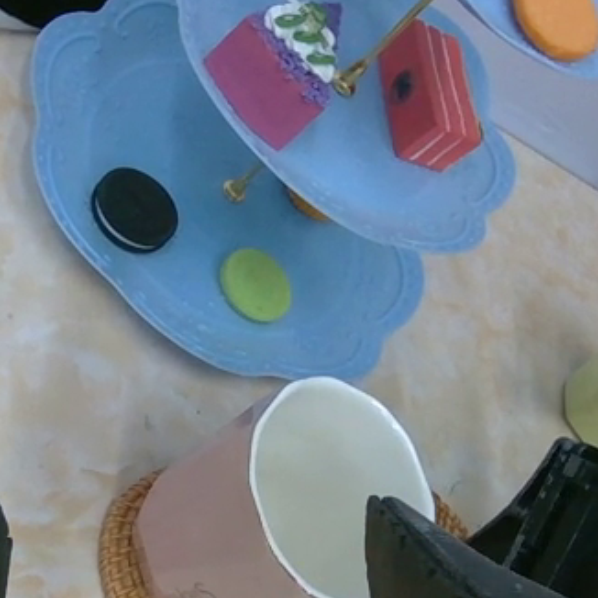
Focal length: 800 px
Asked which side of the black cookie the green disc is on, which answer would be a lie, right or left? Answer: left
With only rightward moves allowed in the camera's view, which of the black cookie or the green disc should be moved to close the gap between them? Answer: the black cookie
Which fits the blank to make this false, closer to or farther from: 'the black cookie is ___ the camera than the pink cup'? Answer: closer to
